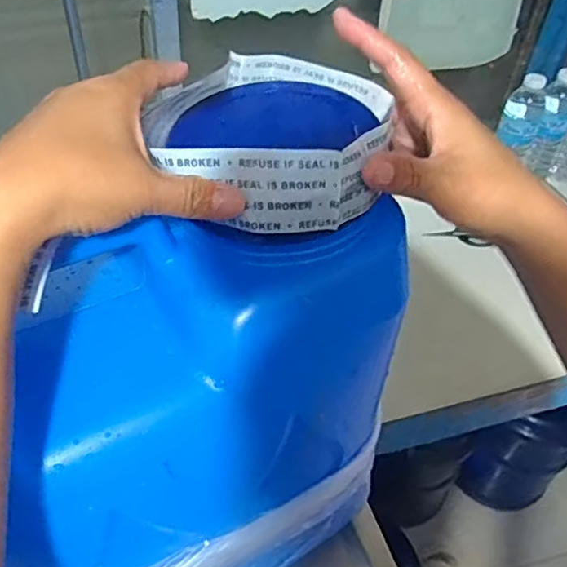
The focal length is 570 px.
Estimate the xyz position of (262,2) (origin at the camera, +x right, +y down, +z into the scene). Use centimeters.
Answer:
(-2.9, -36.4, 73.2)

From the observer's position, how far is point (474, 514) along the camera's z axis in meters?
1.438

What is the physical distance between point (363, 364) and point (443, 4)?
25.41 inches

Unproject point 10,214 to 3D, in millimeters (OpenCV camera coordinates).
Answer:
(-97, -25, 196)

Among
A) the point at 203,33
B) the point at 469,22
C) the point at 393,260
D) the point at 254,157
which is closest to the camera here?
the point at 254,157

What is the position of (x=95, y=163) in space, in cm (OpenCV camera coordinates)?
(-7.3, -4.7, 21.6)

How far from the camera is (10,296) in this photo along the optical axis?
0.660 ft

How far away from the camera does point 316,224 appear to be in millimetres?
279

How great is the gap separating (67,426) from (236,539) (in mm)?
150

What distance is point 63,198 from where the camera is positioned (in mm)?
208

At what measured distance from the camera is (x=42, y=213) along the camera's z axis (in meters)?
0.204

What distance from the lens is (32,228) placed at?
0.202 metres

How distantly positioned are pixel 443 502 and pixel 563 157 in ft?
2.787

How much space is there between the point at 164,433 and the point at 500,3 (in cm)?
83.1

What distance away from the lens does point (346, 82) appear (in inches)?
13.38

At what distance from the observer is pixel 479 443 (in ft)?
4.382

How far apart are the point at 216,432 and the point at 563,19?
1.111 m

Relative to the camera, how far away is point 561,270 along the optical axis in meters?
0.318

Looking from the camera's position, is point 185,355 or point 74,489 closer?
point 74,489

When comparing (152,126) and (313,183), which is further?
(152,126)

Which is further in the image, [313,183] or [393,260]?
[393,260]

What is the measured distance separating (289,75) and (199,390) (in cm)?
19.3

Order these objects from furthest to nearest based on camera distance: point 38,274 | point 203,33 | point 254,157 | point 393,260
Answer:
point 203,33 > point 393,260 > point 254,157 > point 38,274
